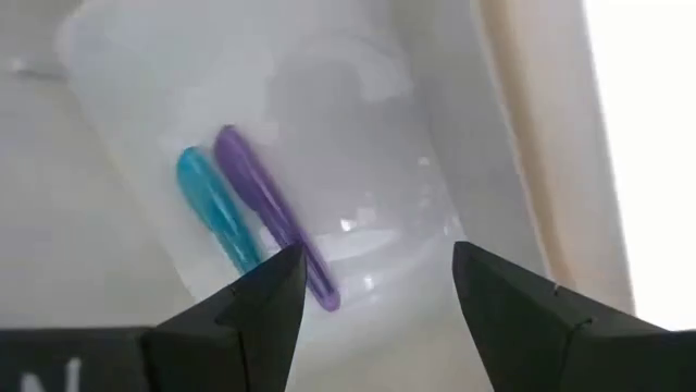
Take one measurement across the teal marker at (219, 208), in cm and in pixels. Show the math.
Real size ~ 1.5 cm
Edge pixels: (201, 219), (232, 201)
Size in pixels = sqrt((232 - 201)**2 + (219 - 201)**2) = 36 px
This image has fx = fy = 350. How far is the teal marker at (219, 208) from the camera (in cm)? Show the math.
Distance = focal length * real size / size in pixels = 350 * 1.5 / 36 = 14.6 cm
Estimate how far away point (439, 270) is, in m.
0.17
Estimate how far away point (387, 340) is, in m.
0.17
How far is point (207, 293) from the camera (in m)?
0.16
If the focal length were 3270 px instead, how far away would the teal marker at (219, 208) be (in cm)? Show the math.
Distance = focal length * real size / size in pixels = 3270 * 1.5 / 36 = 136.2 cm
